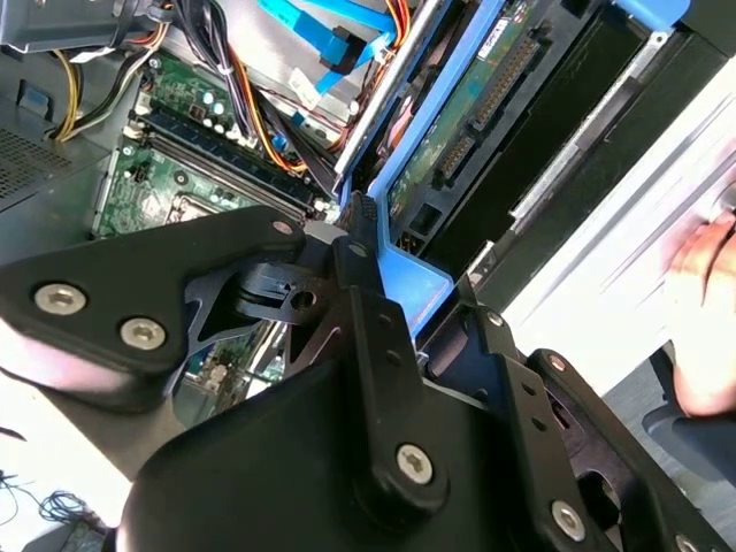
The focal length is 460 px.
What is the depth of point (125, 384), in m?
0.063
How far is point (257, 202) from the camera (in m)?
0.367
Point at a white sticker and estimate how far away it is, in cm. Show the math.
Position in the image: (300, 83)
Edges: (292, 74), (316, 104)
Size in pixels = sqrt((316 - 292)^2 + (104 - 74)^2) = 38 px
Physical size ≈ 2.5 cm
Distance from the camera = focal length * physical size / size in pixels = 460 * 2.5 / 38 = 30.3 cm
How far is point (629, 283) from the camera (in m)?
0.414
